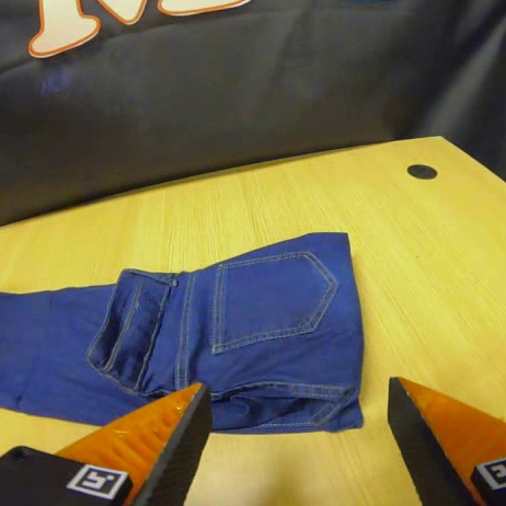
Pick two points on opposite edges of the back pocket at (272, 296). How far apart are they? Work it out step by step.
Real size: about 12.2 cm
Endpoints: (213, 309), (336, 283)
Apparent size = sqrt((336 - 213)^2 + (309 - 283)^2) = 126 px
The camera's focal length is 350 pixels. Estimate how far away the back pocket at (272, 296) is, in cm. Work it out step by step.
Distance = focal length * real size / apparent size = 350 * 12.2 / 126 = 33.9 cm
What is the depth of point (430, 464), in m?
0.083
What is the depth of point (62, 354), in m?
0.317
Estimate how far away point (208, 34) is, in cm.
44.8
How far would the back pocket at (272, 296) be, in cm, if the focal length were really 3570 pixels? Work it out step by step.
Distance = focal length * real size / apparent size = 3570 * 12.2 / 126 = 345.7 cm
